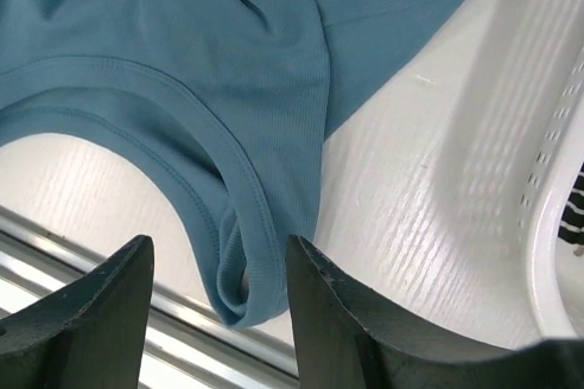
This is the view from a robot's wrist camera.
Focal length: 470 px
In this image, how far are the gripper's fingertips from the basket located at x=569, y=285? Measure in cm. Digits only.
21.1
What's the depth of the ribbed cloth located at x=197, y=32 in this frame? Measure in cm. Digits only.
25.4
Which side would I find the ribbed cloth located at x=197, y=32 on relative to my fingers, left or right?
left
